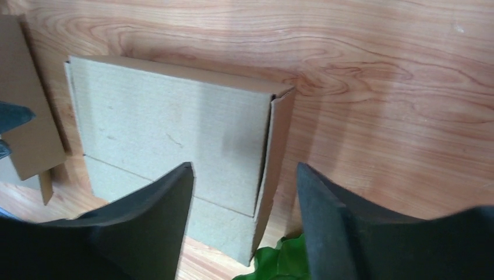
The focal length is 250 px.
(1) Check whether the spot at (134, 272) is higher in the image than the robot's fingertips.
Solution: no
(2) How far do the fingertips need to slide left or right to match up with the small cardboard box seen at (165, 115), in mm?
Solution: 50 mm left
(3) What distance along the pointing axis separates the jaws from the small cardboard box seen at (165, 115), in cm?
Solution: 4.5 cm
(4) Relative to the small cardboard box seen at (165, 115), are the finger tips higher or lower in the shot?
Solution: lower
